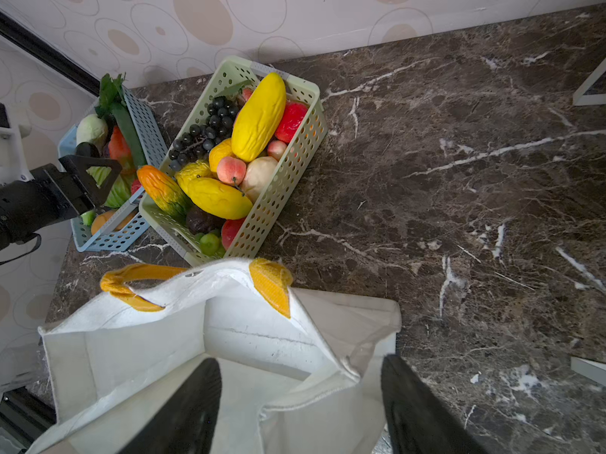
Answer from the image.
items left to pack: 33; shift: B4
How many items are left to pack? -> There are 33 items left to pack.
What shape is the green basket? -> Roughly rectangular
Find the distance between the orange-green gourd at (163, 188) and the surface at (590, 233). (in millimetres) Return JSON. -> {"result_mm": 555}
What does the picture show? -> A white bag with yellow handles sits open on a dark marbled surface, near a pale green basket and a blue basket filled with fruit and vegetables, with a robot gripper in view.
